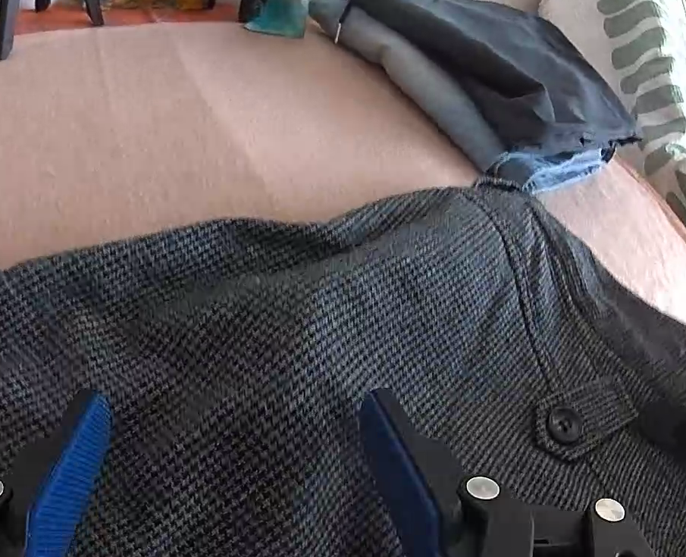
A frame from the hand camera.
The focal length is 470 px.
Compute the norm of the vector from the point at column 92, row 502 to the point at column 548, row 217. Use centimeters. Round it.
Approx. 24 cm.
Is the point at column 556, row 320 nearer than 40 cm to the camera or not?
Yep.
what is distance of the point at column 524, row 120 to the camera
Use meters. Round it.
Approx. 0.30 m.
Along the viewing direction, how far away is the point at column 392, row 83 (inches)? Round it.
Approx. 15 in.
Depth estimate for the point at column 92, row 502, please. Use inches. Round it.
Approx. 4 in.
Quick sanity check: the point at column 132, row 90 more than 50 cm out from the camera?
Nope.
